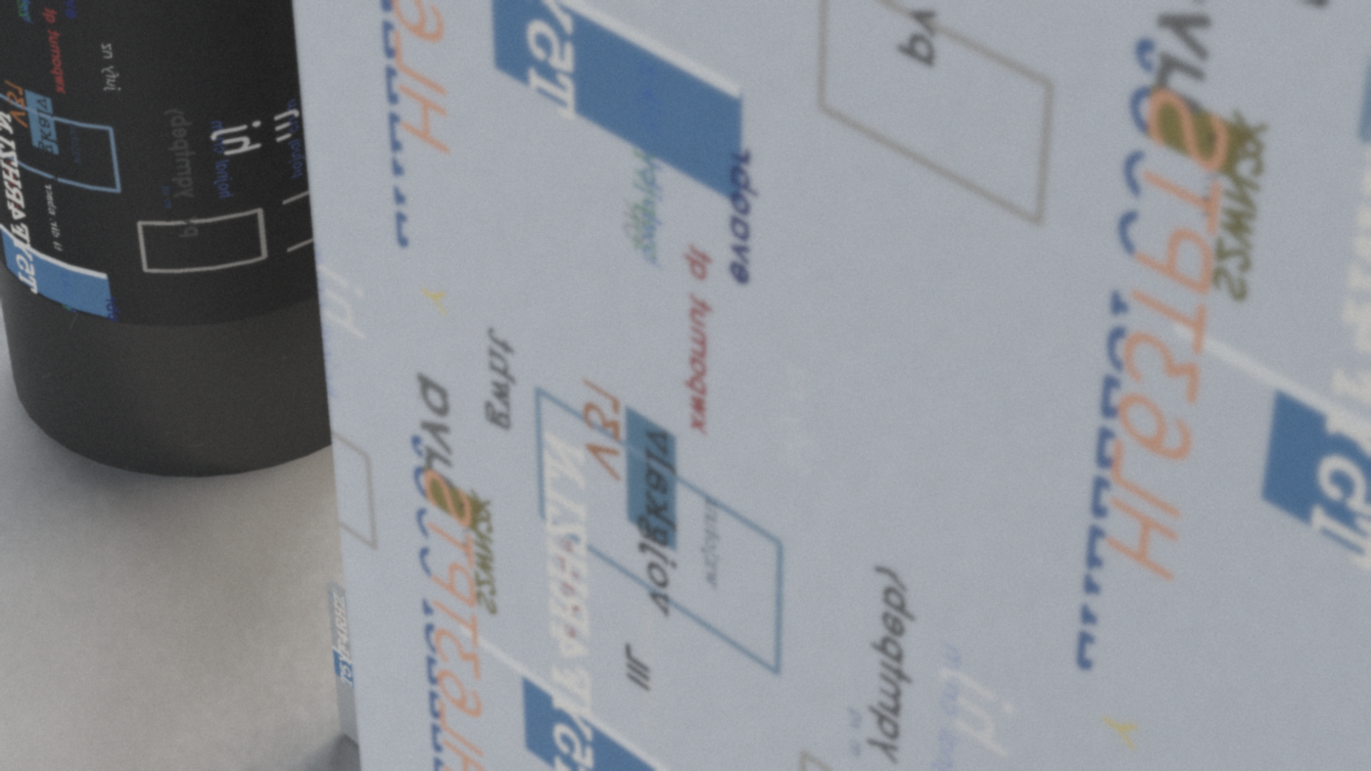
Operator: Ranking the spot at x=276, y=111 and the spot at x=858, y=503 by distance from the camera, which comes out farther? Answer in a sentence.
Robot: It's the spot at x=276, y=111.
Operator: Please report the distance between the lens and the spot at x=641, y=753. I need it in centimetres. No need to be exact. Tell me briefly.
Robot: Around 42cm.
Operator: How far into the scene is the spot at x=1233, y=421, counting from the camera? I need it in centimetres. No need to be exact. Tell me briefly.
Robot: 31cm.
